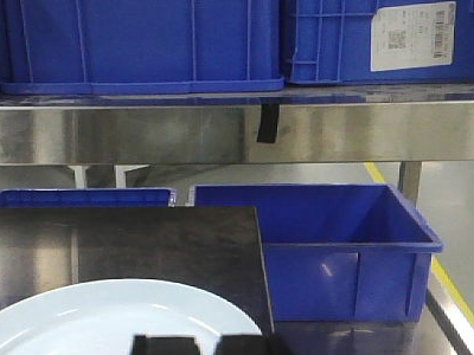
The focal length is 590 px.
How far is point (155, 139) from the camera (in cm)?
58.2
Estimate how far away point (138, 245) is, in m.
0.526
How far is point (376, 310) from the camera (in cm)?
120.5
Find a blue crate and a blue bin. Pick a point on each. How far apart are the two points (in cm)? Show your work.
Blue crate: pixel (350, 249), depth ≈ 114.2 cm
Blue bin: pixel (102, 23), depth ≈ 72.3 cm
Offset in the image plane ≈ 50.6 cm
Depth offset = 114.2 - 72.3 = 41.9 cm
Straight-line distance = sqrt(offset in the image plane^2 + depth offset^2) = sqrt(50.6^2 + 41.9^2) = 65.7 cm
